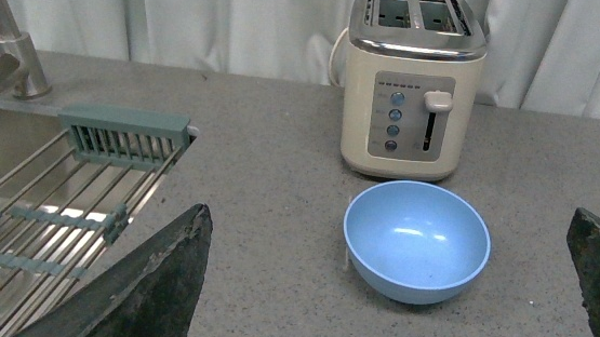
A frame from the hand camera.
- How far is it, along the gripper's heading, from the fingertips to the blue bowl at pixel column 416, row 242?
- 0.262 m more.
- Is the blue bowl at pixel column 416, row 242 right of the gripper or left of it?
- The blue bowl at pixel column 416, row 242? right.
